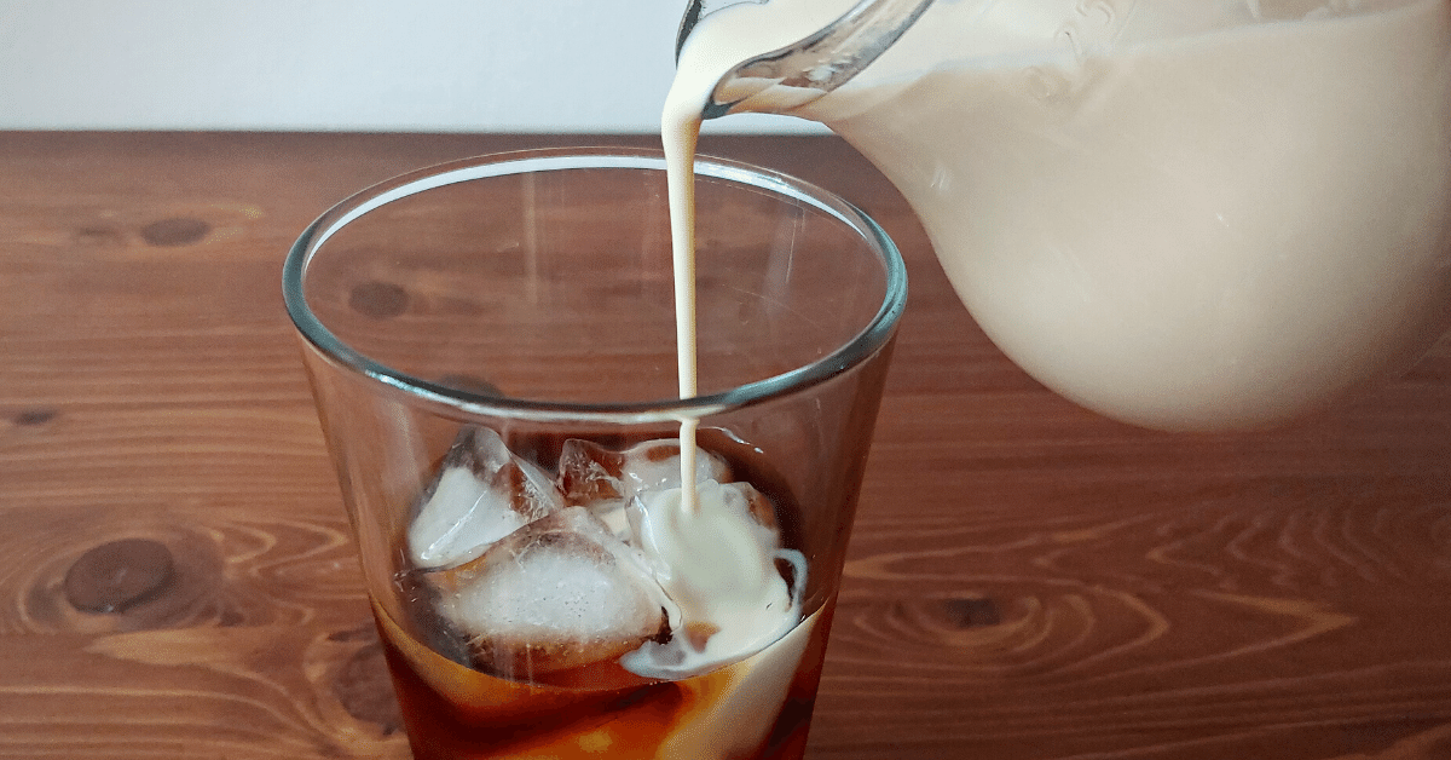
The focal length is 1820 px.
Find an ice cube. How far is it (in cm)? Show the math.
Location: (554, 598)
Opposite edges: (438, 606), (662, 592)
Span in the image = √((662 − 438)² + (606 − 592)²) = 224 px
Physical span ≈ 3.2 cm
Depth = focal length × physical span / span in the image = 1820 × 3.2 / 224 = 26.0 cm
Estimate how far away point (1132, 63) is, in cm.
24.5
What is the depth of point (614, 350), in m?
0.316
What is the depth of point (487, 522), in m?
0.277
